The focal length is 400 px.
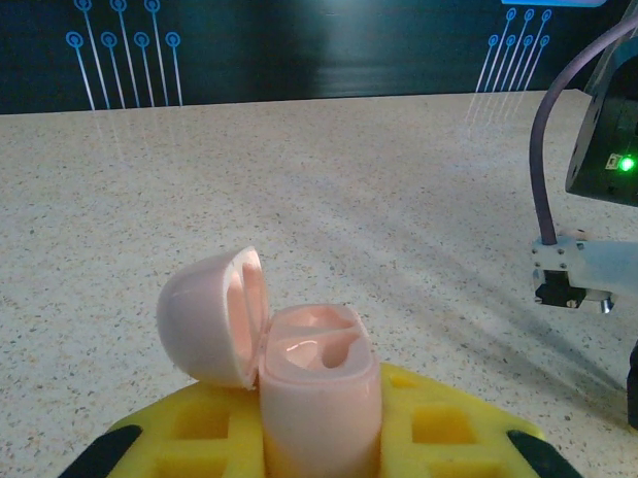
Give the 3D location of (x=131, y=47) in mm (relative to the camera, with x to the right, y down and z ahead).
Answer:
(-234, -239, 494)

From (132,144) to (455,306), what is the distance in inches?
15.43

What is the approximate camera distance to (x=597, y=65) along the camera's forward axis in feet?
2.483

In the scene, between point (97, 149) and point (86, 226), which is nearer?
point (86, 226)

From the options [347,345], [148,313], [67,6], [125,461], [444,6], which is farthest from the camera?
[444,6]

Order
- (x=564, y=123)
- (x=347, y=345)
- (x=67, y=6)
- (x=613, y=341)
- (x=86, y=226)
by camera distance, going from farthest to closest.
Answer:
(x=564, y=123) → (x=67, y=6) → (x=86, y=226) → (x=613, y=341) → (x=347, y=345)

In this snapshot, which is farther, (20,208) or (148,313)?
(20,208)

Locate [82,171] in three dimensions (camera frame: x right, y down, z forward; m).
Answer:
(-0.246, -0.070, 0.413)

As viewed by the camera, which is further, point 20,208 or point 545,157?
point 545,157

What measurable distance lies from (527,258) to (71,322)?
38.1 centimetres

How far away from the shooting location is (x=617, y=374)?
285mm

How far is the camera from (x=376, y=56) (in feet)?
1.989

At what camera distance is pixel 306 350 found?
72 mm

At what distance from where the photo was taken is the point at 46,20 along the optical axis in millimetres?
450

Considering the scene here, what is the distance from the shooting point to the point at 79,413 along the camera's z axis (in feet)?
0.756

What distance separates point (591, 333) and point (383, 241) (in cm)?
17.9

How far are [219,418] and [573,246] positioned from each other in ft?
0.748

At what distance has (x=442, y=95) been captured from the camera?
2.237ft

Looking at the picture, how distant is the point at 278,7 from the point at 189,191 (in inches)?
11.46

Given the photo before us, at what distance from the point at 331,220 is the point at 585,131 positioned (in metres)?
0.235

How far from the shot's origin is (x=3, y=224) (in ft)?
1.127

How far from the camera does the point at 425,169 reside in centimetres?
48.2

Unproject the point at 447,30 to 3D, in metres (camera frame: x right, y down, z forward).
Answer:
(0.200, -0.324, 0.618)
